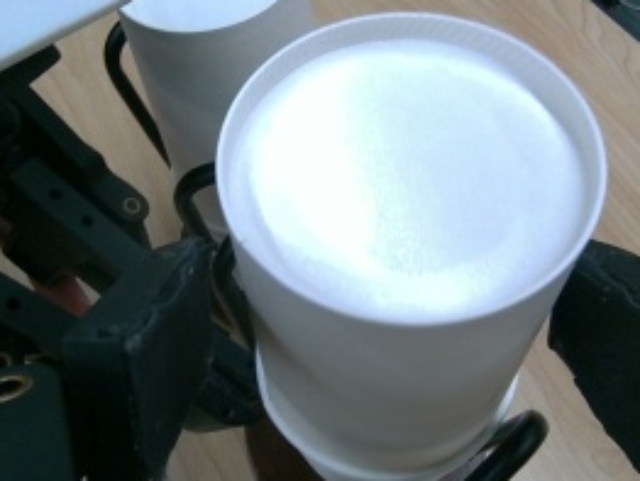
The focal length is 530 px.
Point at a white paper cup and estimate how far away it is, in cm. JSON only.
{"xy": [414, 155], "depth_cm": 9.7}
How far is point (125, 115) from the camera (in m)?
0.341
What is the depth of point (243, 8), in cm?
14.3
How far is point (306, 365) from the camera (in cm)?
10.3
